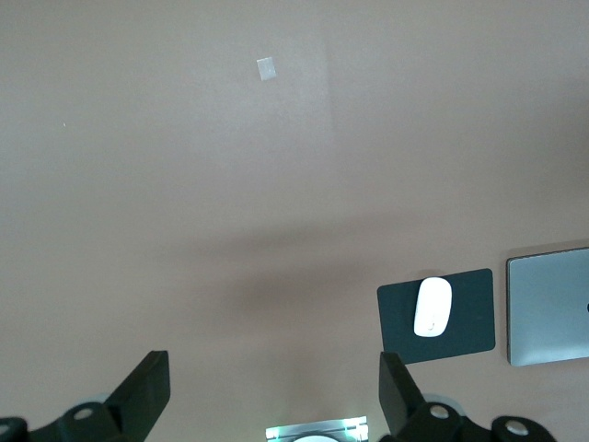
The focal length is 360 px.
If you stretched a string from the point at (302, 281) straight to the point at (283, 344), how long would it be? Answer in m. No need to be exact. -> Approximately 0.13 m.
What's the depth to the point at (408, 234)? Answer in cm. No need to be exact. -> Approximately 61 cm.
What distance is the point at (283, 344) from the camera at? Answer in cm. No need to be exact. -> Approximately 65 cm.
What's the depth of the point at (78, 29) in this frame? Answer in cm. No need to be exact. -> Approximately 53 cm.
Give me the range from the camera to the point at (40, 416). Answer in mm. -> Approximately 669 mm.
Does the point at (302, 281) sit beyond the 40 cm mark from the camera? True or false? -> True.
